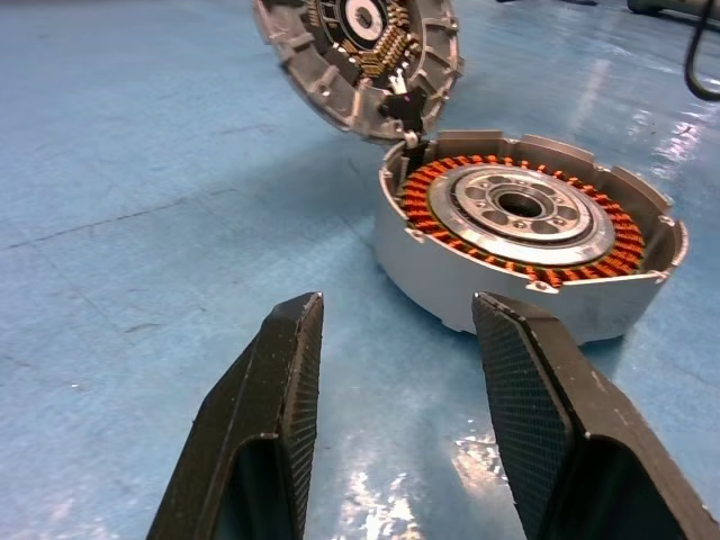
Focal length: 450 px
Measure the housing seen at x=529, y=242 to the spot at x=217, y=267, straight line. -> I'd say 10.0 cm.
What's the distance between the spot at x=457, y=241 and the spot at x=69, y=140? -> Around 18.8 cm.
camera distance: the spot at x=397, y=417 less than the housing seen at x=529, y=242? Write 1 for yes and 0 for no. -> 1
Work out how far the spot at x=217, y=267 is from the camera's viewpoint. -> I'd estimate 14.6 cm.
